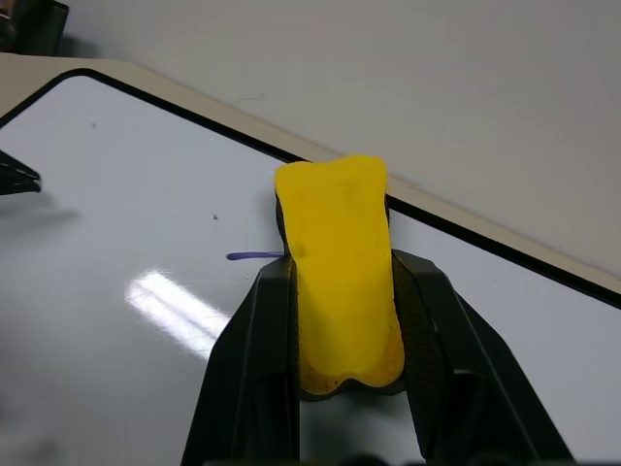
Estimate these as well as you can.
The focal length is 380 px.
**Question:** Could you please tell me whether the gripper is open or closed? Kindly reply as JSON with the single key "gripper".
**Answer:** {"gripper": "closed"}

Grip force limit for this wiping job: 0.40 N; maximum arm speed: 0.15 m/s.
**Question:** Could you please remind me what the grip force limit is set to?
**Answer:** 0.40 N

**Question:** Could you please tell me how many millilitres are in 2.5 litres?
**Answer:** 2,500 millilitres

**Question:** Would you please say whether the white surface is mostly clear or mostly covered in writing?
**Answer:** Mostly clear

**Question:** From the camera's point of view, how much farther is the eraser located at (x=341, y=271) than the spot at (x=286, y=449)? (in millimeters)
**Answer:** Close to 31 mm.

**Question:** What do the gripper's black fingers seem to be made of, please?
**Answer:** Probably plastic

